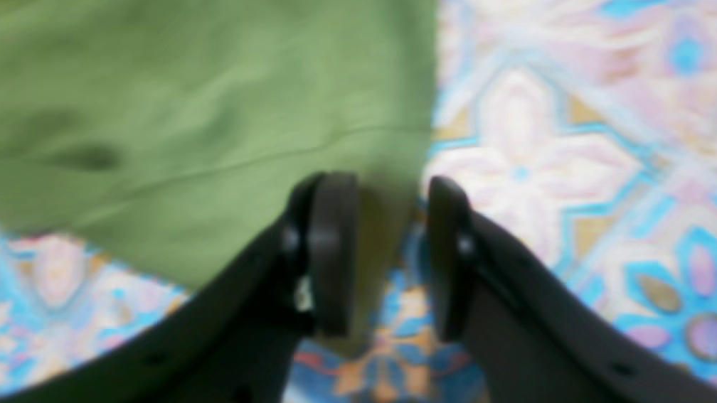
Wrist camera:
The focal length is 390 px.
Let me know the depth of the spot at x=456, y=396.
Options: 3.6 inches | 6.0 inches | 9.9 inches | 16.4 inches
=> 6.0 inches
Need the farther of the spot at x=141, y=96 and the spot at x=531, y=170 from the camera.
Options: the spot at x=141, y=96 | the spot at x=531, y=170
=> the spot at x=141, y=96
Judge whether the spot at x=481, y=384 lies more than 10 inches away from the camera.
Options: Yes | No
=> No
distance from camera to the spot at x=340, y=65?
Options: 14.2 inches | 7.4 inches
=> 7.4 inches
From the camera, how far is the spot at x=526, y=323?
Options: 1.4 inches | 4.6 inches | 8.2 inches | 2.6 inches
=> 2.6 inches
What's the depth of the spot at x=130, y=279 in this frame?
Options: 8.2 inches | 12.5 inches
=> 8.2 inches
